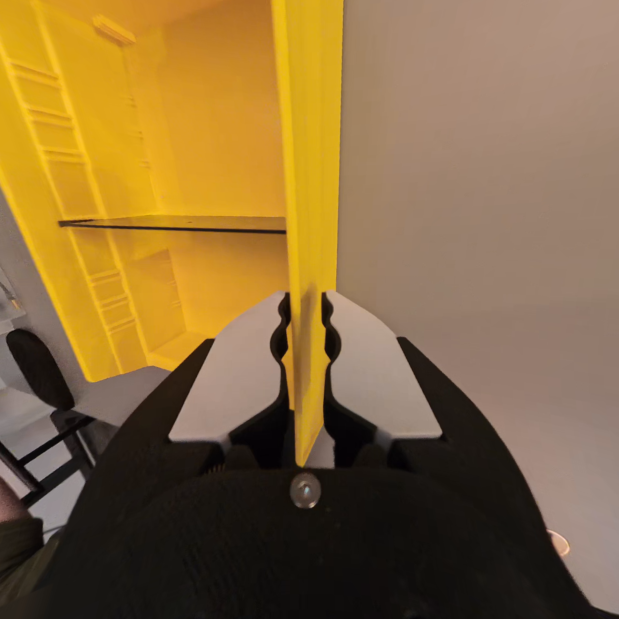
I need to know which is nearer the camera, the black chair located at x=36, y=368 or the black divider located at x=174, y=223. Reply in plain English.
The closer one is the black divider.
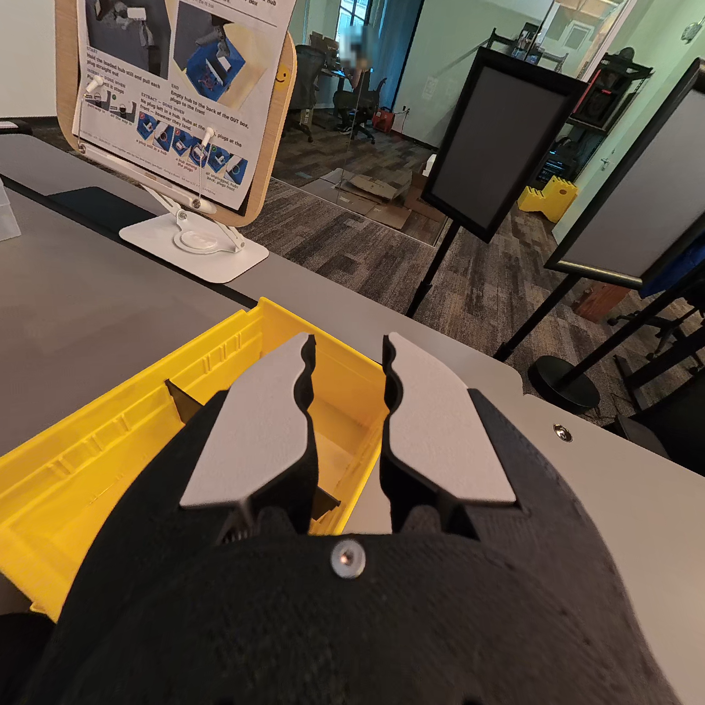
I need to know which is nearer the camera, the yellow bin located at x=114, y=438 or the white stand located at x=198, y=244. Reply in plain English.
The closer one is the yellow bin.
